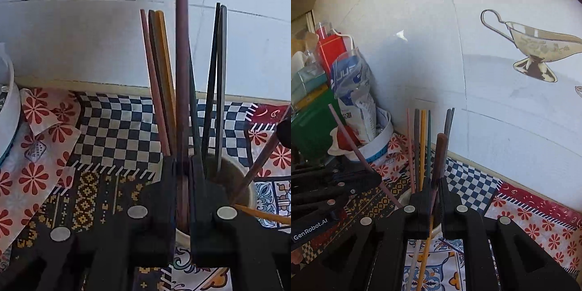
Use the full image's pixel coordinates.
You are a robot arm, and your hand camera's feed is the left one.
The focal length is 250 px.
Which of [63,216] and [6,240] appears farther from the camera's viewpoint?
[63,216]

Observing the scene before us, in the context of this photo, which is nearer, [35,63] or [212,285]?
[212,285]

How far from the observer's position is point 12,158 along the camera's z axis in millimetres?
300

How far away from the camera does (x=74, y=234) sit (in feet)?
0.247

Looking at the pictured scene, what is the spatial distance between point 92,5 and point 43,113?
0.453 feet

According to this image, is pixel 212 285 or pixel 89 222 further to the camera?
pixel 89 222

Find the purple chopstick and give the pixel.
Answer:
(183, 67)

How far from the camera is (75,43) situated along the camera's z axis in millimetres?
269

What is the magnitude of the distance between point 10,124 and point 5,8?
13.5cm

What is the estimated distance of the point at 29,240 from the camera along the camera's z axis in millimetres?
268

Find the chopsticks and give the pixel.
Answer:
[162,79]

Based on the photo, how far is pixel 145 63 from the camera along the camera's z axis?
0.938ft

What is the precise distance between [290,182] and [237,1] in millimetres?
243

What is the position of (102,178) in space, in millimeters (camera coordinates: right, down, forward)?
(-54, 42, 309)

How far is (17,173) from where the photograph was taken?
11.44 inches

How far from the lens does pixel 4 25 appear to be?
24.9cm

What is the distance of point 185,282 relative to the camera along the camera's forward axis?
24.7 centimetres

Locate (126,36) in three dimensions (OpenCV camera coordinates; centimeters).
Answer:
(-2.3, -11.7, 25.3)

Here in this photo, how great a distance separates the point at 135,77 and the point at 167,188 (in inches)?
9.28
